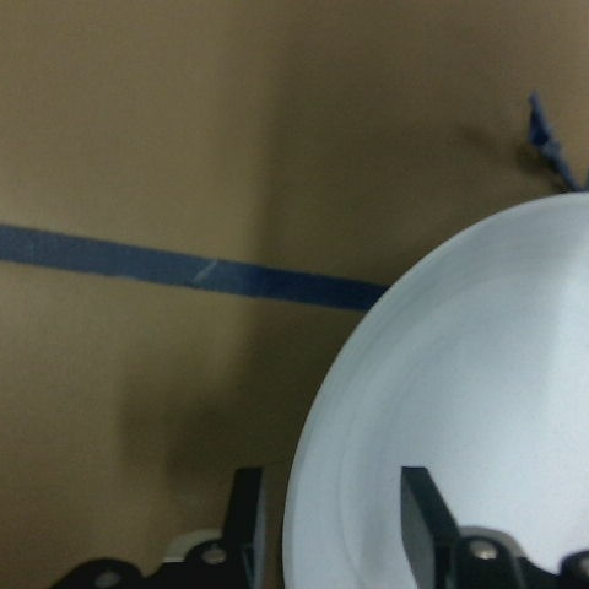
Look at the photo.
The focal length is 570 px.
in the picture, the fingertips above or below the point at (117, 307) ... below
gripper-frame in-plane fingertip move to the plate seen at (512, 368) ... 2.7 inches right / 1.0 inches up
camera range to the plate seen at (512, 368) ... 8.2 inches
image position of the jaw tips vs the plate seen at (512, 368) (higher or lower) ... lower
